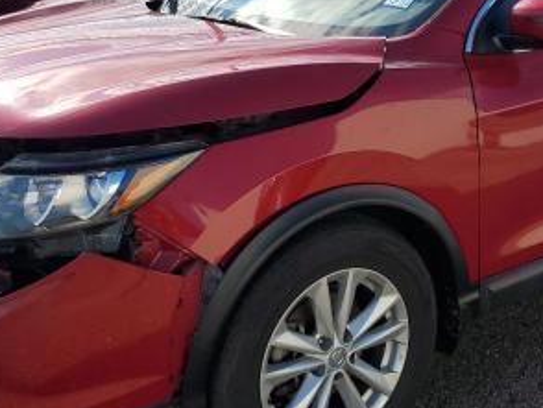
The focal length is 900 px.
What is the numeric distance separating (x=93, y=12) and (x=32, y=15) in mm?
221

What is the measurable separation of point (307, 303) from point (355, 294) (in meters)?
0.17

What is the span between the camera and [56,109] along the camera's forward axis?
2.23 metres

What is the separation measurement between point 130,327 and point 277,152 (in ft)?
1.83

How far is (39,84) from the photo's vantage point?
94.8 inches

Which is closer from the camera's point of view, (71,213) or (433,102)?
(71,213)

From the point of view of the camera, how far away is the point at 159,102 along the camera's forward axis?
2205 mm

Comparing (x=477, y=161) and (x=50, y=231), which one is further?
(x=477, y=161)

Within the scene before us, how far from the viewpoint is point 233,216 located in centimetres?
225

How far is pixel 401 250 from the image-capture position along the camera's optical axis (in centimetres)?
258

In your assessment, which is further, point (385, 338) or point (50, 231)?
point (385, 338)

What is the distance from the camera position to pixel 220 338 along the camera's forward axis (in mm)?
2320

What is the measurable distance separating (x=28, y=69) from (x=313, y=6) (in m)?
0.97

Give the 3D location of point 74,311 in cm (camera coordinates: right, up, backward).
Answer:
(-45, -25, -216)

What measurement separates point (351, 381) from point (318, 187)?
0.63m

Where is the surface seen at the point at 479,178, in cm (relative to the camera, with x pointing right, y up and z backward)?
(63, 8, -268)

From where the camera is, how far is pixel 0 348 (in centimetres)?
216

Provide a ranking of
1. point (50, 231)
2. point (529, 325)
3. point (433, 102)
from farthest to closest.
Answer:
point (529, 325), point (433, 102), point (50, 231)

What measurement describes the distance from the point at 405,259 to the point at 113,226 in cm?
87

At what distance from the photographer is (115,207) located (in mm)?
2162

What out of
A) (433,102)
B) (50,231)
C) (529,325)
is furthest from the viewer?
(529,325)

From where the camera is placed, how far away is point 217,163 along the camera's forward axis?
2.23m

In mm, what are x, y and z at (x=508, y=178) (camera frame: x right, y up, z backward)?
(742, 80, -2757)
